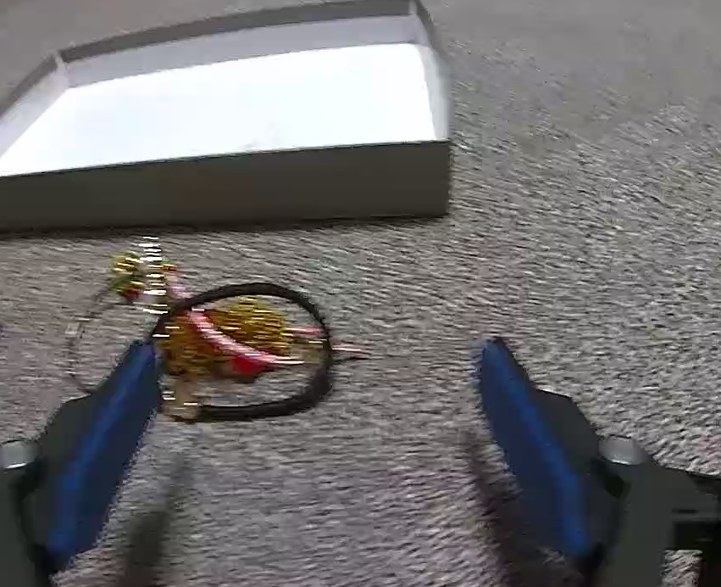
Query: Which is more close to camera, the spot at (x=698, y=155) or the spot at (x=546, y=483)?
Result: The spot at (x=546, y=483).
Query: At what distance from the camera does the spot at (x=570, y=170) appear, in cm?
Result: Around 22.2 cm.
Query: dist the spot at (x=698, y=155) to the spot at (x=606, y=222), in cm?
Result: Around 8.8 cm.
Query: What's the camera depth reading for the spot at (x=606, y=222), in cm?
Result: Around 19.8 cm.
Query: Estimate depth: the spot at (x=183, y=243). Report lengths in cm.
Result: Around 21.3 cm.
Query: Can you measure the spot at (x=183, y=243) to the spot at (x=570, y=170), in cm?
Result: Around 17.6 cm.
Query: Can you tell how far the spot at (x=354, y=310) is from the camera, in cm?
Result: Around 18.0 cm.
